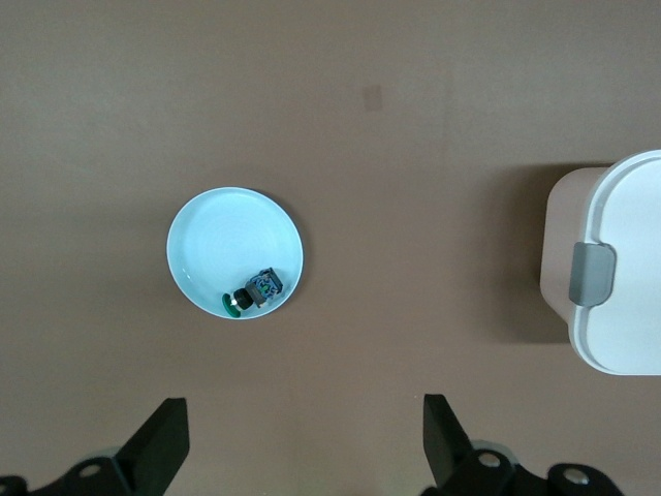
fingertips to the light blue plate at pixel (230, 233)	0.413 m.
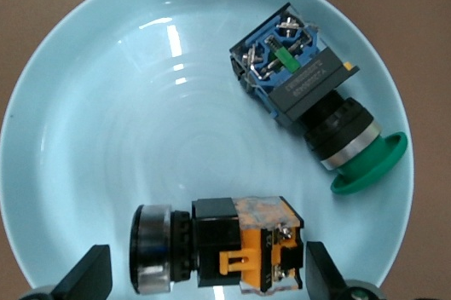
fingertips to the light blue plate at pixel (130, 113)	0.079 m.
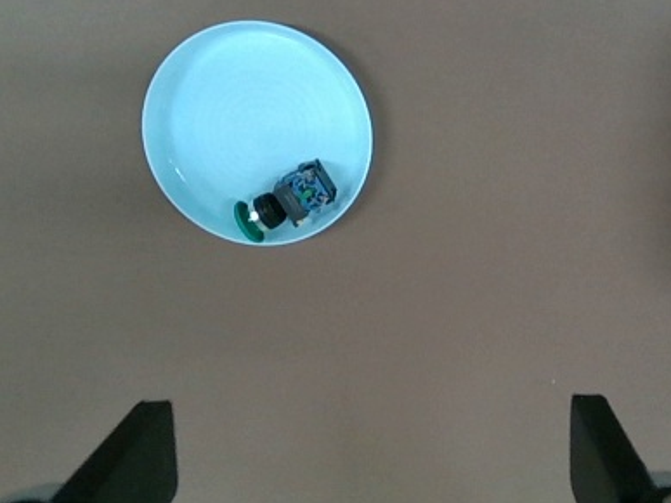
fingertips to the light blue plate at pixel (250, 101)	0.412 m.
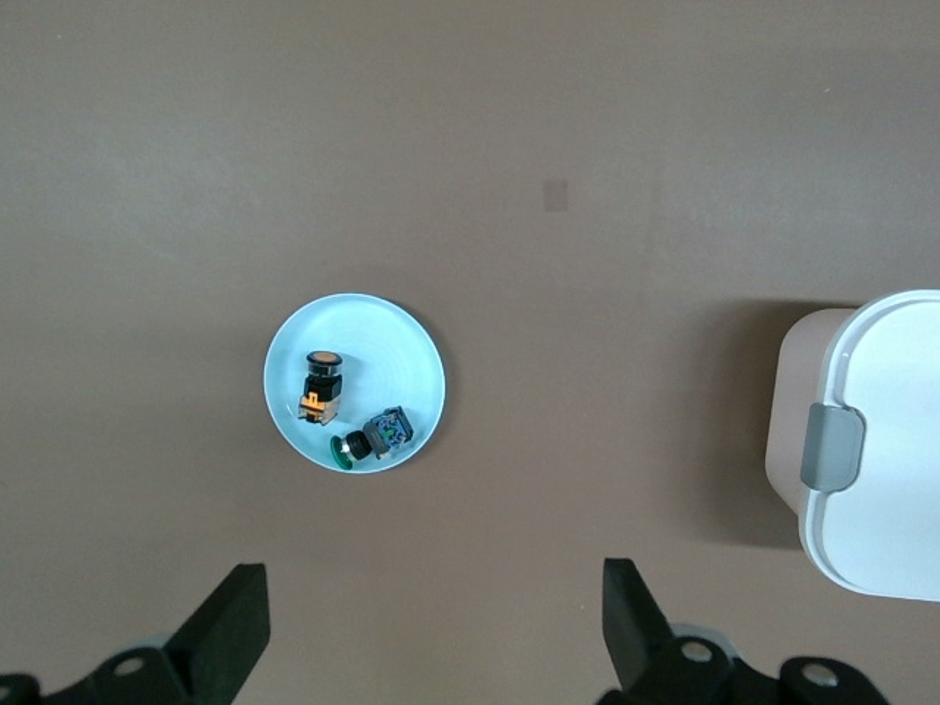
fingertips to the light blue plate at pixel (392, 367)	0.426 m.
